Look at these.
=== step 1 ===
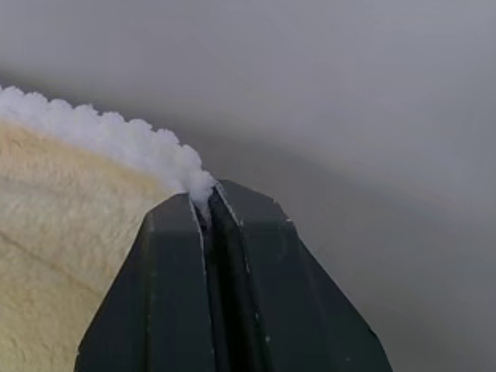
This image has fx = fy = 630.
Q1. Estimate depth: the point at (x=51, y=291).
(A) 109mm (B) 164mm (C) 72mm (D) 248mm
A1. (A) 109mm

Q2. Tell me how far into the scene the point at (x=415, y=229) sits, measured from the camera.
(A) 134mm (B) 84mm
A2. (A) 134mm

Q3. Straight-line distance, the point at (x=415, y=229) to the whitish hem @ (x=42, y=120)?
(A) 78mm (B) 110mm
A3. (A) 78mm

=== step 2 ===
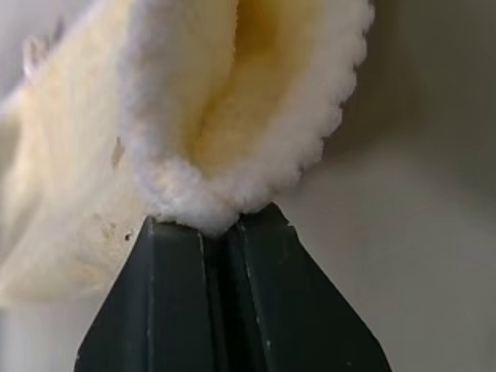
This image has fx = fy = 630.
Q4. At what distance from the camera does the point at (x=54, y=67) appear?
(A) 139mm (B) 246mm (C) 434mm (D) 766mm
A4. (B) 246mm

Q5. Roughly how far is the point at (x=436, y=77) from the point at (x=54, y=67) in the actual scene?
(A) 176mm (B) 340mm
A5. (A) 176mm

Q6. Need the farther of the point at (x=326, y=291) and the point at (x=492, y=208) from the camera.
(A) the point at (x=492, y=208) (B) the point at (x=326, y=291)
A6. (A) the point at (x=492, y=208)

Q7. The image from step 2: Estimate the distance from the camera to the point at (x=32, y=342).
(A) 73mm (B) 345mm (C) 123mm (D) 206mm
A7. (B) 345mm

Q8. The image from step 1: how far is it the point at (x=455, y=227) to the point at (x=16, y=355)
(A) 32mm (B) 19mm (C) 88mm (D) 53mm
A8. (C) 88mm

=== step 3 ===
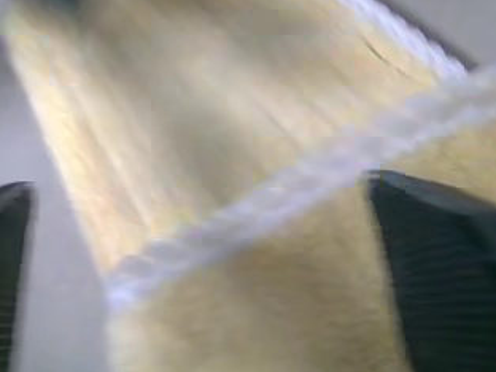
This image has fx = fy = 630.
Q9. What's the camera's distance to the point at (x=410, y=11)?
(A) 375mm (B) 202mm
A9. (B) 202mm

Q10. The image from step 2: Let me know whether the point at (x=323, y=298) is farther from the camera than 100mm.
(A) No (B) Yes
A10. (A) No

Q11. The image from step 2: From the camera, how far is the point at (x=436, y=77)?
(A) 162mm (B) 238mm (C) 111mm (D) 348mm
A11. (C) 111mm

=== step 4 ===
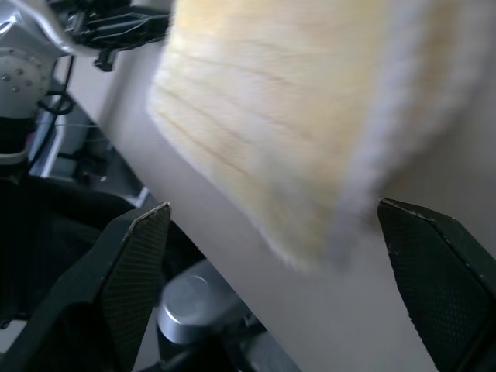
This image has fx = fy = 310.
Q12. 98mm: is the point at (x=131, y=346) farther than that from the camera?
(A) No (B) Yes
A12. (A) No

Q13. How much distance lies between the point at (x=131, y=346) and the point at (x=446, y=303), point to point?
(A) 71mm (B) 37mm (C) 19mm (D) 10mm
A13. (A) 71mm

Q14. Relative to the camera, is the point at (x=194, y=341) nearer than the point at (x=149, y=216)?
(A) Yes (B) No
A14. (B) No

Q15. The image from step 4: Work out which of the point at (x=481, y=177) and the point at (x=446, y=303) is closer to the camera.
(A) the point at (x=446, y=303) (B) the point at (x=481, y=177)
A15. (A) the point at (x=446, y=303)

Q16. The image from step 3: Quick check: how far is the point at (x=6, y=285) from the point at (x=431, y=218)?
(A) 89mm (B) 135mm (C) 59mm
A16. (C) 59mm

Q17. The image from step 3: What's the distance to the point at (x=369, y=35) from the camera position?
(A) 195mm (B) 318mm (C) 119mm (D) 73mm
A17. (A) 195mm

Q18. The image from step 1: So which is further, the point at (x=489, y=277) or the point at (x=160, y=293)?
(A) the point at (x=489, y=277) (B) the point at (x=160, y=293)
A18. (A) the point at (x=489, y=277)

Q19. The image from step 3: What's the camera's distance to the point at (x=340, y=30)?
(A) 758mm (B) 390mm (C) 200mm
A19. (C) 200mm

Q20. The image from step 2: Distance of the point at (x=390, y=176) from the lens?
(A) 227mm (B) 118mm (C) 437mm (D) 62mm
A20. (B) 118mm

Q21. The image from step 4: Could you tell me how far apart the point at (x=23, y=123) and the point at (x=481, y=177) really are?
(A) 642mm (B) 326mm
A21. (B) 326mm

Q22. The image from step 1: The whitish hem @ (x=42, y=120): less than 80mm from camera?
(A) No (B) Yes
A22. (A) No

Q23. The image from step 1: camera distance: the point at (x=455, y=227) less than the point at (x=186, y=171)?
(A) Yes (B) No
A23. (B) No

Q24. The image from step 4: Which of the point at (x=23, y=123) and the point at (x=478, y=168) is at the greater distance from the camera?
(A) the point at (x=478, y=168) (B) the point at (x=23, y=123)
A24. (B) the point at (x=23, y=123)

